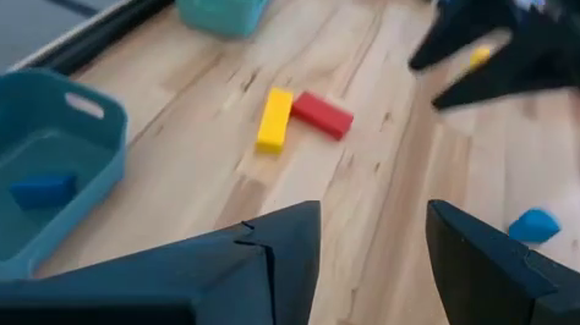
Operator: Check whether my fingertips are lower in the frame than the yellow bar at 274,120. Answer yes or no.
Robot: yes
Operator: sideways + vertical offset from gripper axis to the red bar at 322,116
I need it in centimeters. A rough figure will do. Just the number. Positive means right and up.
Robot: [-3, -5]
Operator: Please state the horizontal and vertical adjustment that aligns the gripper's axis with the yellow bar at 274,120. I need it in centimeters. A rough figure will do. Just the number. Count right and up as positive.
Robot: [-7, -5]
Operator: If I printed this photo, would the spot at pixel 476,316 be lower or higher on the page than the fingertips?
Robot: lower
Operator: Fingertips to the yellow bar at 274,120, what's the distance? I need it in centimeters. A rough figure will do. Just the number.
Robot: 29
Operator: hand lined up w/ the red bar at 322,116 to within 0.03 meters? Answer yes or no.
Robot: no
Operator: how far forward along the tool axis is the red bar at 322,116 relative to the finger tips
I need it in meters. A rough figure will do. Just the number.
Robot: 0.30
